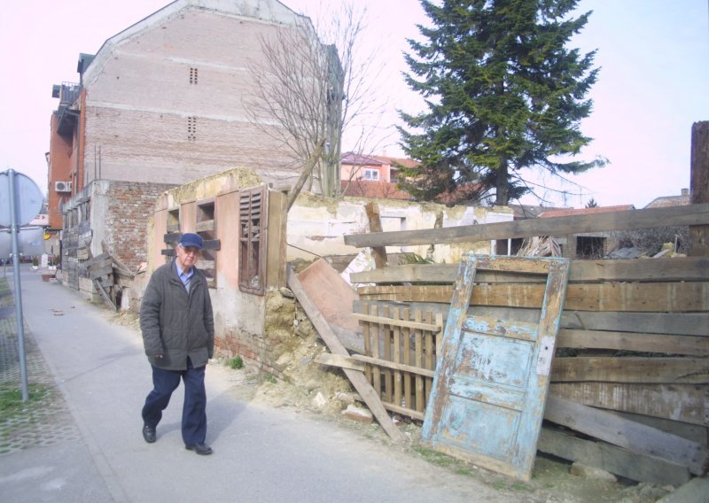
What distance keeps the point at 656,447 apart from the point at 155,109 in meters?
27.8

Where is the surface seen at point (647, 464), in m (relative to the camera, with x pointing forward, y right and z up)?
(4.15, 2.14, -1.56)

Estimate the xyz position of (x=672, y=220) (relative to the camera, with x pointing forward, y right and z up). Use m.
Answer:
(4.30, 2.41, 0.24)

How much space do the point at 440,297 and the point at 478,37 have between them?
17151mm

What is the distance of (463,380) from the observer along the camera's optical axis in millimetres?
4855

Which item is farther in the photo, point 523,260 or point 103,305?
point 103,305

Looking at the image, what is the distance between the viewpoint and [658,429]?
422 cm

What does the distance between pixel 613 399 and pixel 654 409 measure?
0.29m

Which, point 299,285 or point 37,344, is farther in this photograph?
point 37,344

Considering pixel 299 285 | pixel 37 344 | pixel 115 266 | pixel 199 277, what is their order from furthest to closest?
pixel 115 266 > pixel 37 344 > pixel 299 285 > pixel 199 277

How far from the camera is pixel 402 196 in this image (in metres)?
36.6

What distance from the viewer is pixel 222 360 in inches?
362

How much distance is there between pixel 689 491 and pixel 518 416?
3.90ft

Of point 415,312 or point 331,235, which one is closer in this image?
point 415,312

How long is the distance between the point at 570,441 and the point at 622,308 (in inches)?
45.1

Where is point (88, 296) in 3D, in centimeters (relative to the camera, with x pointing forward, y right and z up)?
(2238, -1051, -177)

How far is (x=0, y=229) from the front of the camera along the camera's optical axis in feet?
24.1

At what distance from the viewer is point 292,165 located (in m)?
25.0

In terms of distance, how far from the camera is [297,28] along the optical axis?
2086 cm

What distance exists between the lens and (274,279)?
779 centimetres

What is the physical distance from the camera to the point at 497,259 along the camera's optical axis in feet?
16.6

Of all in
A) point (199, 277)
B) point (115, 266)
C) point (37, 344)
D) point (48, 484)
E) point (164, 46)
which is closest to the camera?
point (48, 484)

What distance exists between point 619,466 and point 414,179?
1852 centimetres
